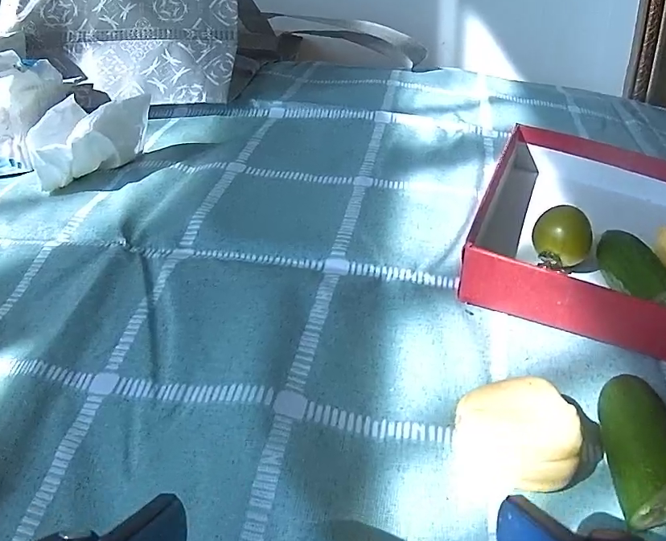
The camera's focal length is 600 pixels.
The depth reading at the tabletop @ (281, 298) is 30.4 cm.
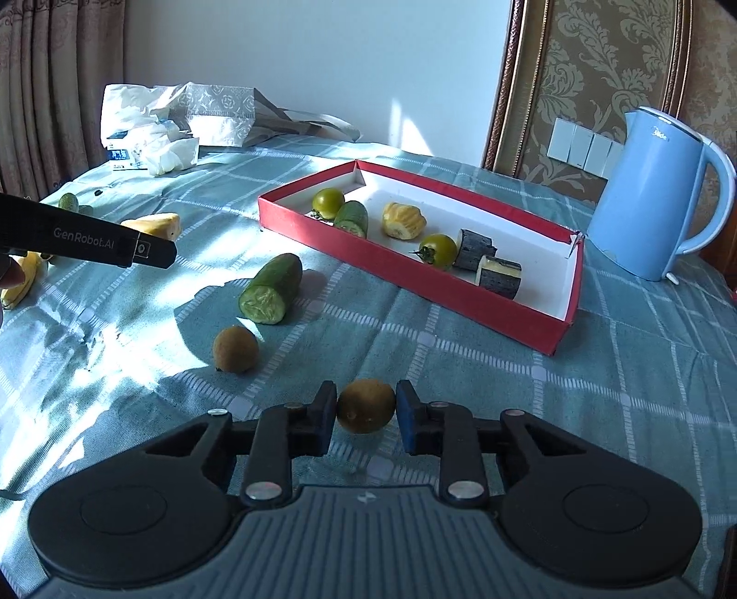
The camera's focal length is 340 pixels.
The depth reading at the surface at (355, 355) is 23.5 cm.
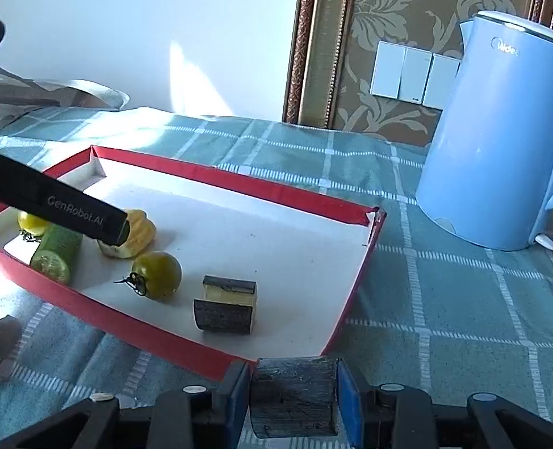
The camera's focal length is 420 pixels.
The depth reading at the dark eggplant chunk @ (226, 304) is 25.0 cm.
